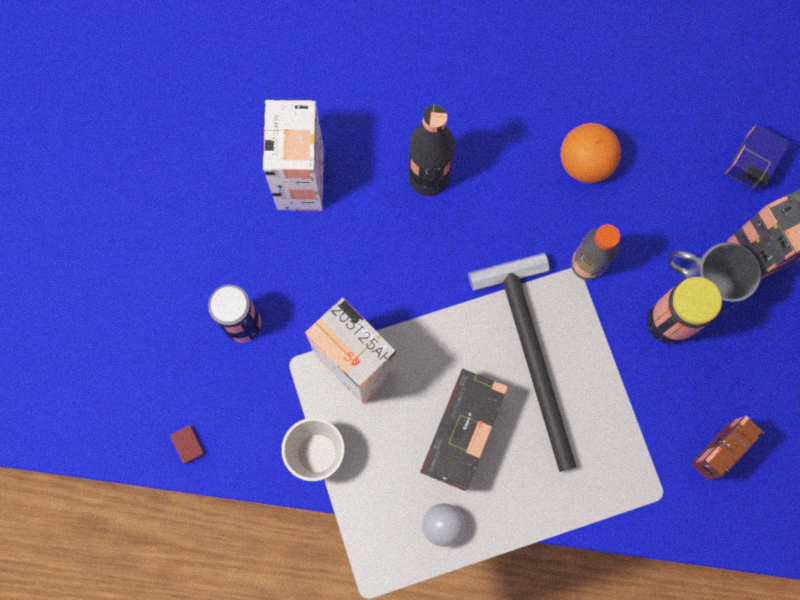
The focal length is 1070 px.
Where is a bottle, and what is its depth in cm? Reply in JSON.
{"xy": [596, 252], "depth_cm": 140.9}
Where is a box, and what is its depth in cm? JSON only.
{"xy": [727, 448], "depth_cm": 140.0}
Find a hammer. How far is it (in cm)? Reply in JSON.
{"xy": [530, 344], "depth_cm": 147.6}
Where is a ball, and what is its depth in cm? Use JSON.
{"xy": [443, 525], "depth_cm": 139.2}
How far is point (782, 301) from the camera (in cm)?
151.9
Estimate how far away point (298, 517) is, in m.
2.036
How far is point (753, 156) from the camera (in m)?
1.520
